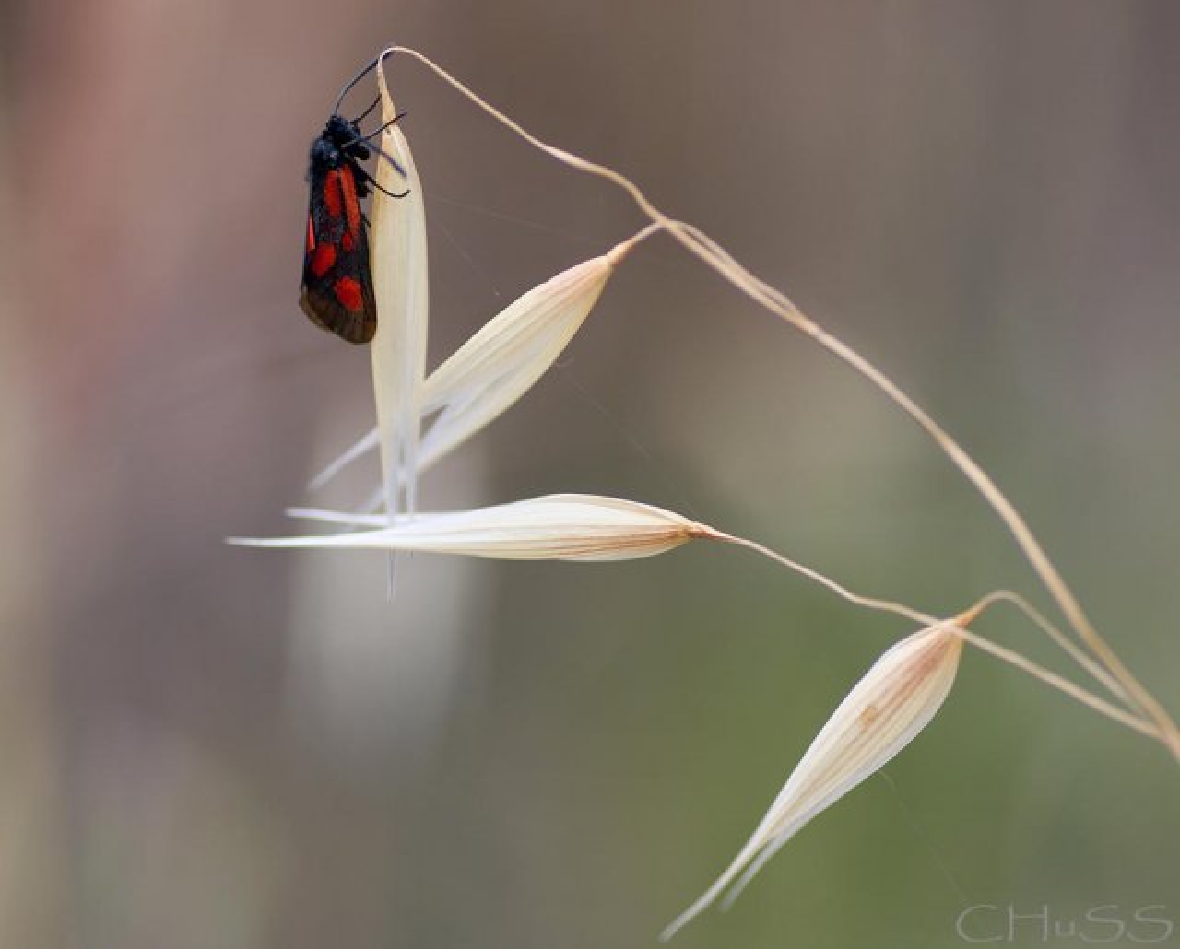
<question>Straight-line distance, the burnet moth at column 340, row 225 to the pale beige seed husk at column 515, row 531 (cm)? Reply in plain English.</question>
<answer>The Euclidean distance from the burnet moth at column 340, row 225 to the pale beige seed husk at column 515, row 531 measures 3.7 cm.</answer>
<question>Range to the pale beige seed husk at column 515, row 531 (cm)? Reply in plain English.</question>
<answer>From where the picture was taken, the pale beige seed husk at column 515, row 531 is about 10.1 cm away.</answer>
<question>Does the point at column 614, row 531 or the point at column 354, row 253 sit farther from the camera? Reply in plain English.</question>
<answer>Between the point at column 354, row 253 and the point at column 614, row 531, the one that lies farther from the camera is the point at column 354, row 253.</answer>
